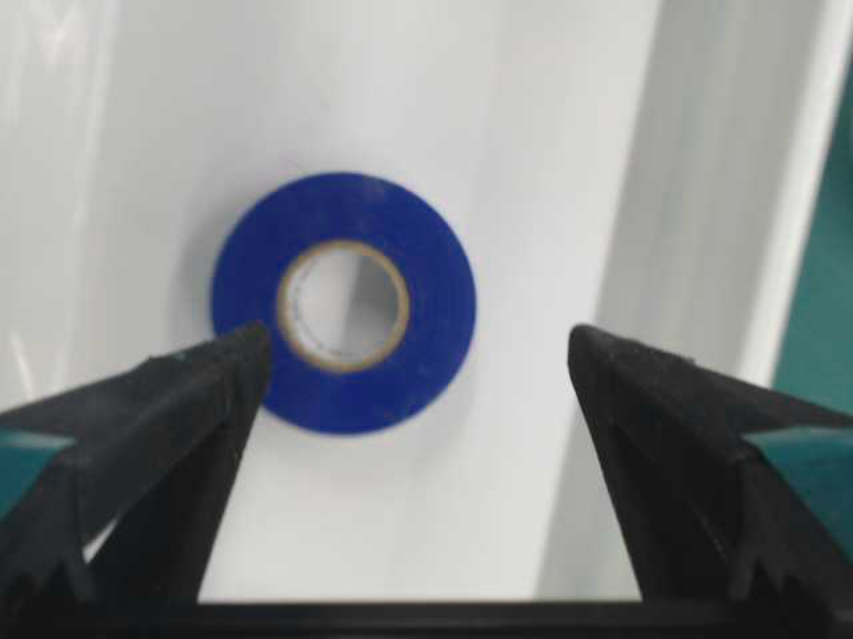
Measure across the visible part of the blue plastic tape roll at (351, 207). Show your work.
True span ≈ 7.4 cm
Opposite edges: (274, 192), (419, 409)
Span in the image = √((419 − 274)² + (409 − 192)²) = 261 px
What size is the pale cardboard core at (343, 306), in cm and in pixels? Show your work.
True span ≈ 3.7 cm
Opposite edges: (343, 240), (343, 372)
Span in the image = 372 − 240 = 132 px
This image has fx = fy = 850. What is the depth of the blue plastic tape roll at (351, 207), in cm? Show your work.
Depth = focal length × true span / span in the image = 850 × 7.4 / 261 = 24.1 cm
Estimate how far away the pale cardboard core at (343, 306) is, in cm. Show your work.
Depth = focal length × true span / span in the image = 850 × 3.7 / 132 = 23.8 cm
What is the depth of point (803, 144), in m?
0.212
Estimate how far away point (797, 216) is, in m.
0.214
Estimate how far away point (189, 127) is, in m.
0.256
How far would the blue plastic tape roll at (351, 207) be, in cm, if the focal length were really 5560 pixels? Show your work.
Depth = focal length × true span / span in the image = 5560 × 7.4 / 261 = 157.6 cm
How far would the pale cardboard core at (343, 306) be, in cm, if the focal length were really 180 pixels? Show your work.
Depth = focal length × true span / span in the image = 180 × 3.7 / 132 = 5.0 cm
